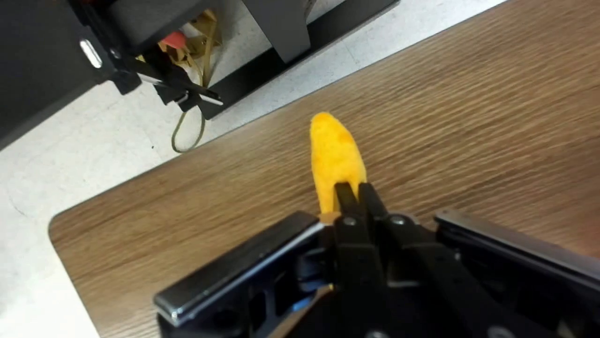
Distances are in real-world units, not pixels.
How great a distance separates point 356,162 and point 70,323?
1268 millimetres

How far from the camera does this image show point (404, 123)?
0.815ft

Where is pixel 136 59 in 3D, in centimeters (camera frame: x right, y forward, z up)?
(-12.4, 26.1, 8.4)

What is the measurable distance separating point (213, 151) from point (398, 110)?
0.462 feet

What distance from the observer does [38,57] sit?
0.856 feet

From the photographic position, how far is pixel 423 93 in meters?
0.24

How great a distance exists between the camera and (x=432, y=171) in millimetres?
251

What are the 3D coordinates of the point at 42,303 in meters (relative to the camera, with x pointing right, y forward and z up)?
(-0.804, 1.073, -0.416)

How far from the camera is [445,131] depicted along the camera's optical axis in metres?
0.25

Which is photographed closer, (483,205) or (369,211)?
(369,211)

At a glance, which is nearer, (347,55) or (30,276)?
(347,55)

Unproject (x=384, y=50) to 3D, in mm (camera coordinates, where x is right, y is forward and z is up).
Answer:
(217, 893, 312)

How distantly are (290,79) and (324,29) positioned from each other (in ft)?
0.49

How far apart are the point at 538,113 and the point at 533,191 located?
0.06m

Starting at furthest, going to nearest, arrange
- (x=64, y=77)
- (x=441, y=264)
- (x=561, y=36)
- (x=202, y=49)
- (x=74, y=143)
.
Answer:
1. (x=74, y=143)
2. (x=202, y=49)
3. (x=64, y=77)
4. (x=561, y=36)
5. (x=441, y=264)

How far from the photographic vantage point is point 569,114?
23.7 centimetres

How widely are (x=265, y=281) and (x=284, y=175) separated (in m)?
0.16

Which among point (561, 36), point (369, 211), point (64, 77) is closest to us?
point (369, 211)

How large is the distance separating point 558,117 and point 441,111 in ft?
0.26

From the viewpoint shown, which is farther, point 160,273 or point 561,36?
point 160,273

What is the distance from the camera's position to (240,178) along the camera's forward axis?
10.36 inches

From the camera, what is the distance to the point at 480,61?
23.8 cm

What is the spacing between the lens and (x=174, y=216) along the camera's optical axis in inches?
10.58
